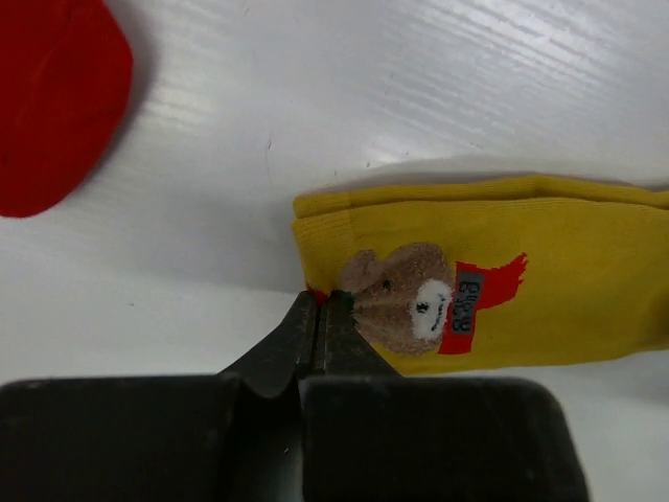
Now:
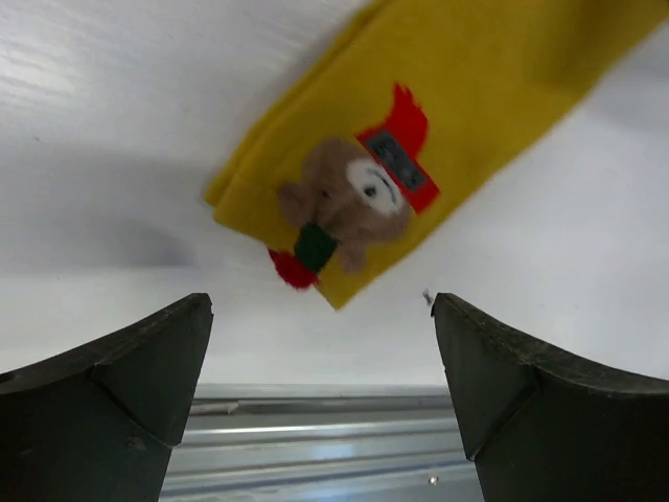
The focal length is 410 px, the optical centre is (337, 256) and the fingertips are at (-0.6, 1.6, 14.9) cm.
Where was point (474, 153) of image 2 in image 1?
[518, 342]
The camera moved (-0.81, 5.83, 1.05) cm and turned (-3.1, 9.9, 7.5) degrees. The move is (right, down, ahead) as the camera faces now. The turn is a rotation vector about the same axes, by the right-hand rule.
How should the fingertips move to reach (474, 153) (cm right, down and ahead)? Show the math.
In image 1: (518, 342)
Lens distortion: small
Without the rotation = (518, 342) rotated by (3.1, -9.9, -7.5) degrees = (445, 297)
Disparity in y = 297 - 153 = 144 px
Pixels from centre = 297 - 256 = 41 px
Depth = (focal length × move down - pixels from centre × move ahead) / disparity = (410 × 5.83 - 41 × 1.05) / 144 = (2390.3 - 43.05) / 144 = 2347.25 / 144 = 16.3 cm
Right of the camera = (x - centre x) × depth / focal length = (474 - 337) × 16.3 / 410 = 5.4 cm
Down from the camera = (y - centre y) × depth / focal length = (153 - 256) × 16.3 / 410 = -4.1 cm
From the fingertips = (right, down, depth) - fingertips = (5.4, -4.1, 16.3) - (-0.6, 1.6, 14.9) = (6.0, -5.7, 1.4) cm
Between the fingers? no
